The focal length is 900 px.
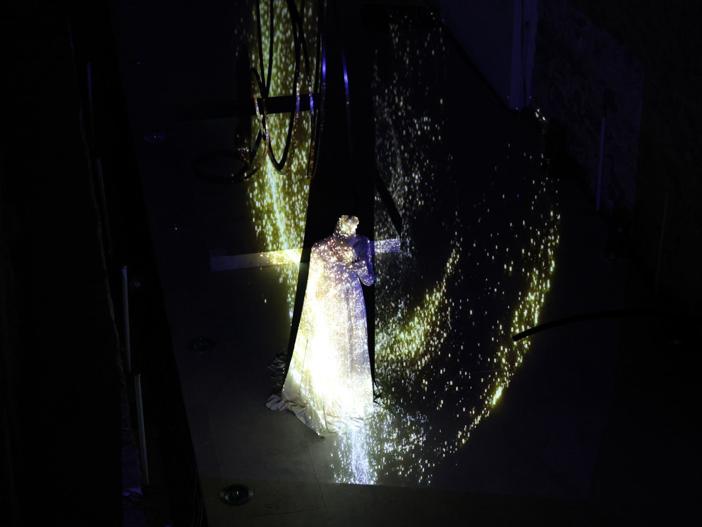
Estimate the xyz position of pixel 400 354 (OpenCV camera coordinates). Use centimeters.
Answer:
(34, 62, 608)

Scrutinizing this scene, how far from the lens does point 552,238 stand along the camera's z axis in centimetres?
736

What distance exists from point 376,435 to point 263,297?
5.38 feet

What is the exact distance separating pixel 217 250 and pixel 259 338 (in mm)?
1208

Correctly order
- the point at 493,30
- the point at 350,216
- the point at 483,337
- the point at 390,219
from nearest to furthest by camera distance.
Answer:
the point at 350,216 → the point at 483,337 → the point at 390,219 → the point at 493,30

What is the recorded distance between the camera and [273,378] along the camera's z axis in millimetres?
5819

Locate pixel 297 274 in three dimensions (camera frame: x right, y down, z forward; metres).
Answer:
(-0.42, 0.08, 6.96)

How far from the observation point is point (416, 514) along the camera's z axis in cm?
486

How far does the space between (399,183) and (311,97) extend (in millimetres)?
1642

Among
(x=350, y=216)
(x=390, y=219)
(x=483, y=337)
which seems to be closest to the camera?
(x=350, y=216)

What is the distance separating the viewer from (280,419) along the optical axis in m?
5.51

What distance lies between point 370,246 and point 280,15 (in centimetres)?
709

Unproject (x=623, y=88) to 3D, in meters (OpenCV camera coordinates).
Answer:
(2.16, -1.39, 7.17)

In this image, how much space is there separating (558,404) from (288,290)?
2177mm

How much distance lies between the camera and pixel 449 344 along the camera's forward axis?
20.3ft

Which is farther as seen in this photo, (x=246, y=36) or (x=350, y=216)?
(x=246, y=36)

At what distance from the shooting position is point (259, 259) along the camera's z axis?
7022 mm

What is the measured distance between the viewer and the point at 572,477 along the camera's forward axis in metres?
5.12

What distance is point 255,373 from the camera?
590cm

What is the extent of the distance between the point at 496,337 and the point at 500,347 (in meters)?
0.10

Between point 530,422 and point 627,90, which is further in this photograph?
point 627,90

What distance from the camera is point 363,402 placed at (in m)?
5.52
